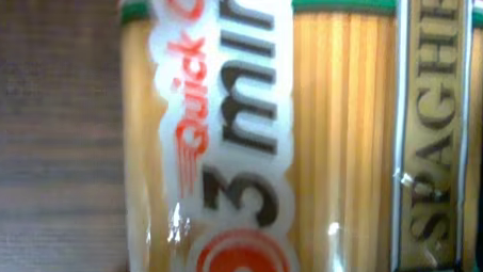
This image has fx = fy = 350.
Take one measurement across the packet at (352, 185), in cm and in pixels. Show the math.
Actual span: about 7.2 cm
Edge pixels: (126, 185), (478, 185)
Span in pixels = 478 - 126 = 352 px
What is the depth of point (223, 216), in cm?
6.2
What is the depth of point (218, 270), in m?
0.064
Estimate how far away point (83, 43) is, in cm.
9.1
